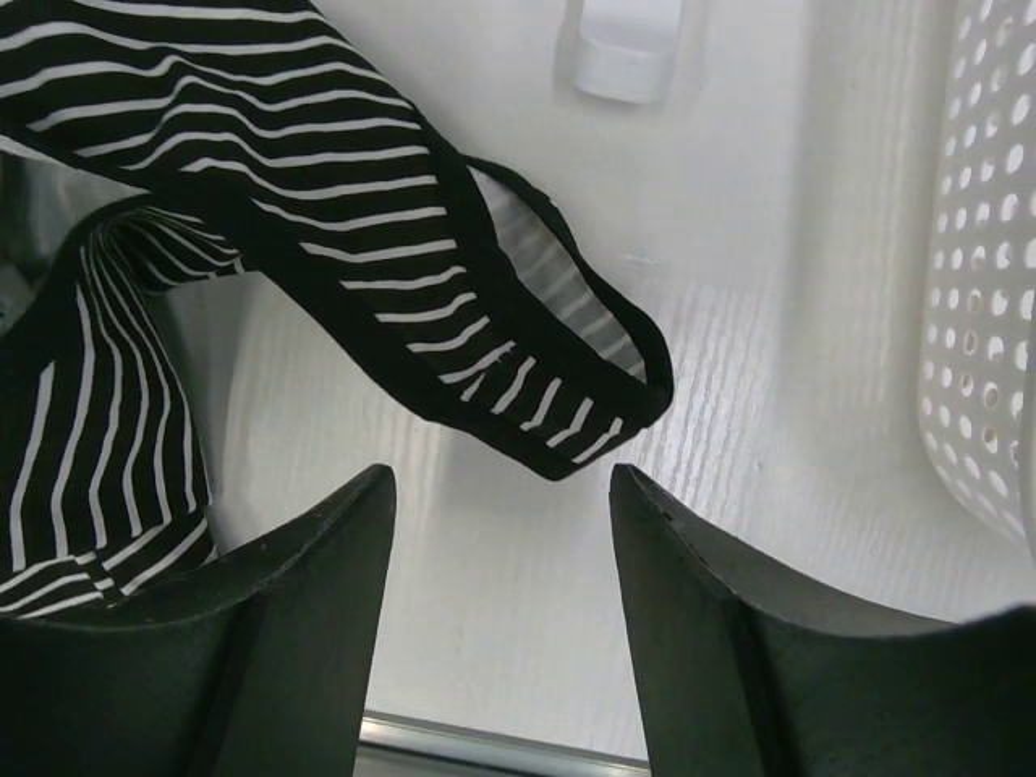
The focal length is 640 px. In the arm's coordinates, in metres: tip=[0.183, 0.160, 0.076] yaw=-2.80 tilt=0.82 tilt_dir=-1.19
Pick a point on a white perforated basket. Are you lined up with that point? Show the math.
White perforated basket: pixel (980, 287)
Where the gripper would land if lowered straight down: (507, 461)
Offset right in the image ≈ 0.121 m
Offset up in the image ≈ 0.048 m
Image right, in the arm's axes = (cos(yaw), sin(yaw)) = (cos(-2.80), sin(-2.80)) = (-0.942, -0.335)
Image up, in the arm's axes = (-sin(yaw), cos(yaw)) = (0.335, -0.942)
Move = offset right * image right + offset up * image up = 0.121 * (-0.942, -0.335) + 0.048 * (0.335, -0.942) = (-0.098, -0.086) m
New position = tip + move = (0.183, 0.160) + (-0.098, -0.086) = (0.085, 0.074) m
Length of the move = sqrt((-0.098)^2 + (-0.086)^2) = 0.130 m
Lined up (within 0.02 m)? 0.130 >= 0.02, so no
